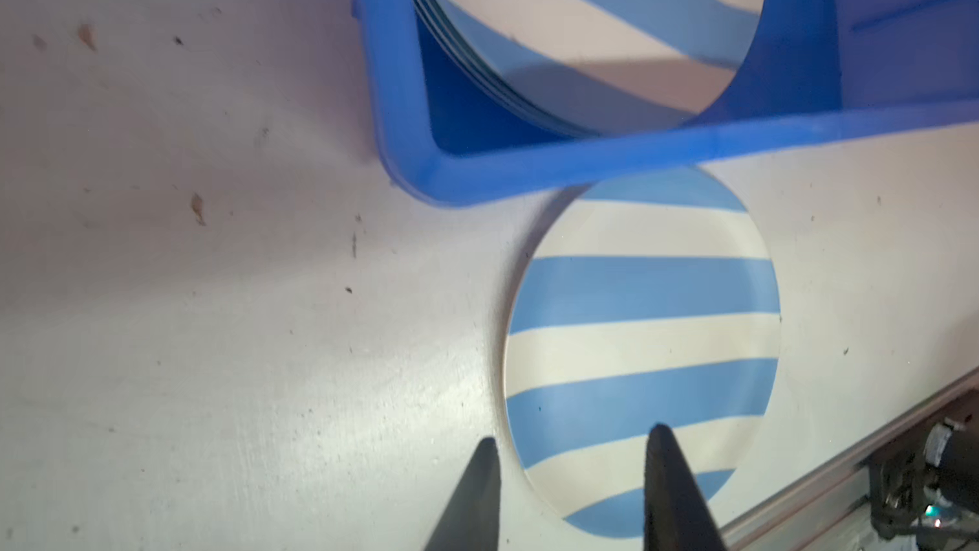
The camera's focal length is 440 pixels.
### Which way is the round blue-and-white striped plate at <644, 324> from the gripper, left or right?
right

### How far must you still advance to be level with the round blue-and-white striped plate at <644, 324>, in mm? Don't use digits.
one hundred forty-four millimetres

